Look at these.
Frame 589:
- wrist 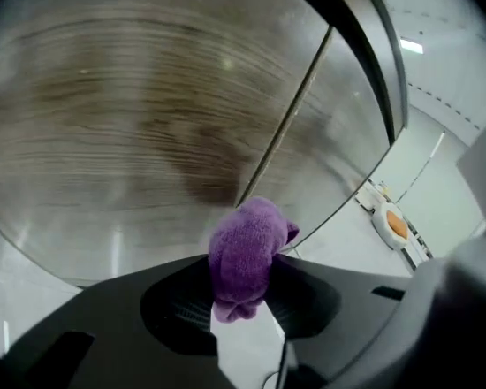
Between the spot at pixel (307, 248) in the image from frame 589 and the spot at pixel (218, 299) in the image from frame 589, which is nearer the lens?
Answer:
spot at pixel (218, 299) in the image from frame 589
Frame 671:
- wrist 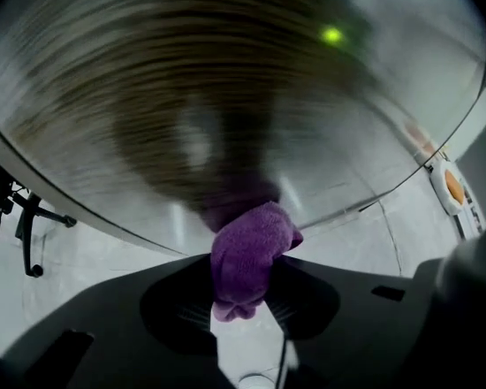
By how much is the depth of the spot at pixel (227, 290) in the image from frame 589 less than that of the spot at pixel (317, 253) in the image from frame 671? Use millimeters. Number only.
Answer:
374
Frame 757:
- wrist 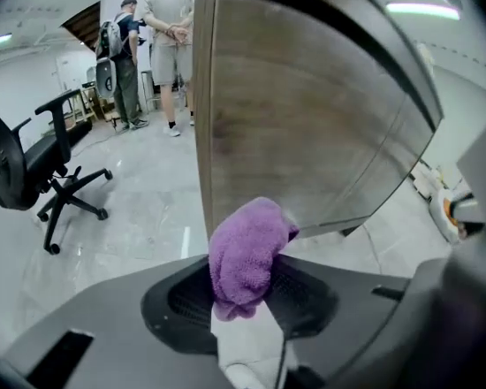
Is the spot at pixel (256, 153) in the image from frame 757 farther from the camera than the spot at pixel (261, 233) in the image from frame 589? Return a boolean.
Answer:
True
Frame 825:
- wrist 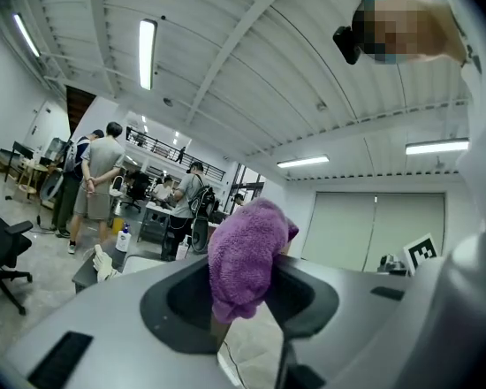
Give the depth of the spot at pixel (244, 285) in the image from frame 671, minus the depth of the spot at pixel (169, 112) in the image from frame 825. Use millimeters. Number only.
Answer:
-2426
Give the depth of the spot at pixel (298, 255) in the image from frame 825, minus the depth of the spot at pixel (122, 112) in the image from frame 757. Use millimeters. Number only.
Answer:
2588
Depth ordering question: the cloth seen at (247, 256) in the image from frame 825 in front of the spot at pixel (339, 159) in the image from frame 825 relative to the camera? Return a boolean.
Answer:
True
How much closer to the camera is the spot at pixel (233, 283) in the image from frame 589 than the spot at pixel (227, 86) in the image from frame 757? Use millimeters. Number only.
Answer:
44
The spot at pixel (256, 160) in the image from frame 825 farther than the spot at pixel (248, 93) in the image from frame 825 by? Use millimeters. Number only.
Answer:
2125
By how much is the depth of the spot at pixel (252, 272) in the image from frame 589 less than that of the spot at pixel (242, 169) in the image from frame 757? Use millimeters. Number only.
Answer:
137
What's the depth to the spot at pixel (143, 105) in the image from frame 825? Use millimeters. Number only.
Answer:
2198
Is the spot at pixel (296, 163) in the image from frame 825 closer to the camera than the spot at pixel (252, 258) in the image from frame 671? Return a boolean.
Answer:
False
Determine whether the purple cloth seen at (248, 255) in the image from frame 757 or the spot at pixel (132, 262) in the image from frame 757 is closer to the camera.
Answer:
purple cloth seen at (248, 255) in the image from frame 757
